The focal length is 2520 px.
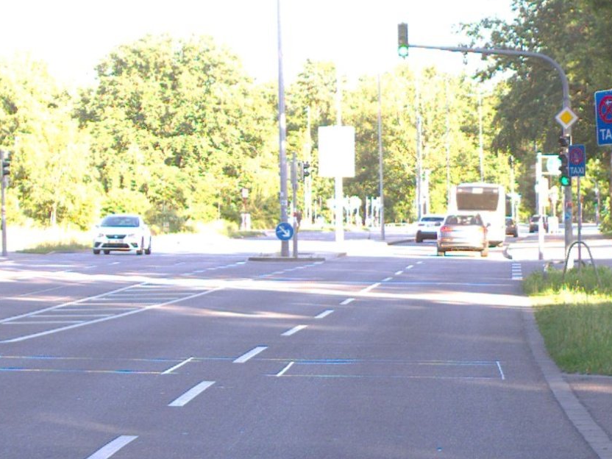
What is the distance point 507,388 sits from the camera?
22.6m

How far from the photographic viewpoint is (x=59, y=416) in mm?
18706

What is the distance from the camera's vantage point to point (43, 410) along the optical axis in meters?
19.4

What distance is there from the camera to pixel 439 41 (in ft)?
198

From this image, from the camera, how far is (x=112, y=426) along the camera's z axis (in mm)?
18112

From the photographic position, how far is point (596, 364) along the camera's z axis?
25501 millimetres

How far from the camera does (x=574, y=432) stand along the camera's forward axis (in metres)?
18.0
